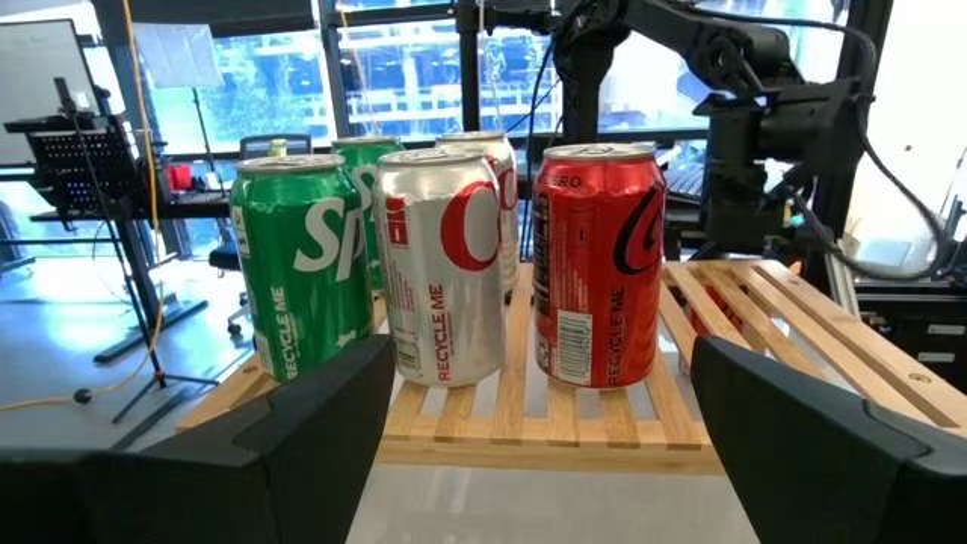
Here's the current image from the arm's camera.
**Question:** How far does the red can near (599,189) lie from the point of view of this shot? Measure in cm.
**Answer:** 21.7 centimeters.

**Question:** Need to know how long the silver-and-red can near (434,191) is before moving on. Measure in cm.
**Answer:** 12.1 centimeters.

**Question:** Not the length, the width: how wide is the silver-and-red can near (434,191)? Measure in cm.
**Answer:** 5.8 centimeters.

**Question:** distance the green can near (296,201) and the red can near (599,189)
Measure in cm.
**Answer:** 14.1 centimeters.

